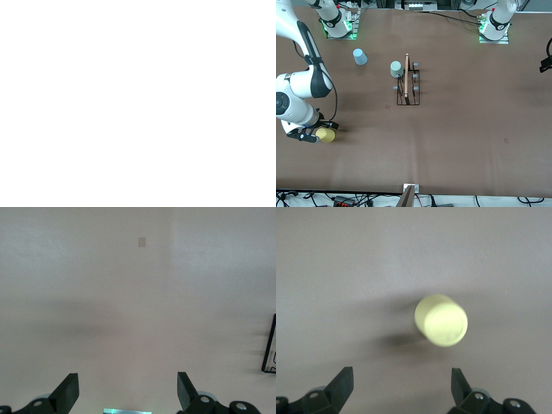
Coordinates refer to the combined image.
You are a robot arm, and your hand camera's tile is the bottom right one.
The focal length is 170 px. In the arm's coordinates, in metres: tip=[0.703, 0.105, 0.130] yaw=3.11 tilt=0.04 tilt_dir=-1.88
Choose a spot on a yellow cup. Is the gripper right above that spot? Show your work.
Yellow cup: at (442, 320)
Spot straight below the gripper: (407, 338)
Gap right in the picture ≈ 0.046 m
Gap up in the picture ≈ 0.044 m
Picture right, in the arm's axes = (cos(yaw), sin(yaw)) = (cos(3.11), sin(3.11)) = (-1.000, 0.032)
Picture up, in the arm's axes = (-sin(yaw), cos(yaw)) = (-0.032, -1.000)
Move = gap right · picture right + gap up · picture up = 0.046 · (-1.000, 0.032) + 0.044 · (-0.032, -1.000) = (-0.047, -0.043) m
Goal = tip + move = (0.703, 0.105) + (-0.047, -0.043) = (0.656, 0.062) m
Distance to move = √((-0.047)² + (-0.043)²) = 0.064 m
Lined up (within 0.02 m)? 0.064 ≥ 0.02, so no
